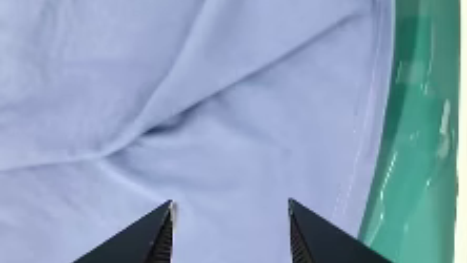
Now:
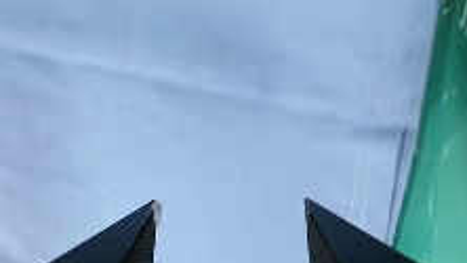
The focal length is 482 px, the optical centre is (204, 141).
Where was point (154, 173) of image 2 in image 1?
[189, 220]
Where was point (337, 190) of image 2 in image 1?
hidden
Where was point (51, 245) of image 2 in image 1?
out of view
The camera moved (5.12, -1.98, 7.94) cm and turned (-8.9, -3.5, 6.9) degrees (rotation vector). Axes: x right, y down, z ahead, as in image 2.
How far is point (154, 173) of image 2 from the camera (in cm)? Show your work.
Match in image 1: (189, 220)
Lens distortion: small
With the camera's turn undone = (189, 220) rotated by (8.9, 3.5, -6.9) degrees = (223, 144)
Parallax in x = 223 - 154 = 69 px
Pixels from centre = 223 - 204 = 19 px
Depth = (focal length * move right - pixels from centre * move ahead) / parallax = (482 * 5.12 - 19 * 7.94) / 69 = (2467.84 - 150.86) / 69 = 2316.98 / 69 = 33.6 cm
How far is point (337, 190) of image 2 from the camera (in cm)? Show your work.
Match in image 1: hidden, so can't triangulate
Depth ~ 29.1 cm
